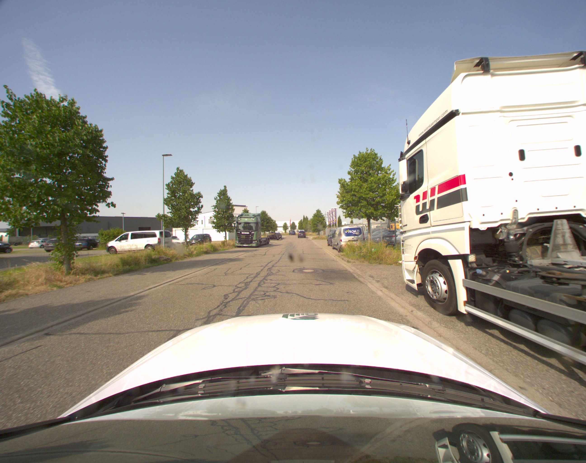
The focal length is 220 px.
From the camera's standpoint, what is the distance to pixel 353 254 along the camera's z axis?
10497 mm

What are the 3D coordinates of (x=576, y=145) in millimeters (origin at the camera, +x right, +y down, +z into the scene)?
(4005, -1195, 3143)

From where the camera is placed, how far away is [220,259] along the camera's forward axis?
42.7 ft

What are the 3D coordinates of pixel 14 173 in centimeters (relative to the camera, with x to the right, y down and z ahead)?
(-818, -163, 634)

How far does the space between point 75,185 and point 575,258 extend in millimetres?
11509

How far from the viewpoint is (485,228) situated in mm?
3173

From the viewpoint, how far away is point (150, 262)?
36.1 feet

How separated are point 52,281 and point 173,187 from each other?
8.72m

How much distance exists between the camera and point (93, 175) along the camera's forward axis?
7768mm

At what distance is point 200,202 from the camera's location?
15.8m

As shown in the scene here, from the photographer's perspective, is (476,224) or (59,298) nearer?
(476,224)

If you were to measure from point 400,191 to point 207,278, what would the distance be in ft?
22.0

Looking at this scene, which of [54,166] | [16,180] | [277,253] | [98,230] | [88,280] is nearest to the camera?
[16,180]

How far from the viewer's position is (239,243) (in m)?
23.5

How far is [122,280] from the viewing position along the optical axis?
294 inches

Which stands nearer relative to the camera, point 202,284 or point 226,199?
point 202,284

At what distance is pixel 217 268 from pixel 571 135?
35.0 ft

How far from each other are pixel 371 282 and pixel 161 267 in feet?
30.9

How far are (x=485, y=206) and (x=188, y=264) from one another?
38.0 ft

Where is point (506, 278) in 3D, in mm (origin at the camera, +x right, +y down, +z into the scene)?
(2660, 607, 2785)

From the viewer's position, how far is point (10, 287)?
6.37m

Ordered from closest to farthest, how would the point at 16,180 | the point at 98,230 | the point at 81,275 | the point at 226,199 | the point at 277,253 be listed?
the point at 16,180 → the point at 81,275 → the point at 277,253 → the point at 226,199 → the point at 98,230

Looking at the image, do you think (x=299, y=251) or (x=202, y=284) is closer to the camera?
(x=202, y=284)
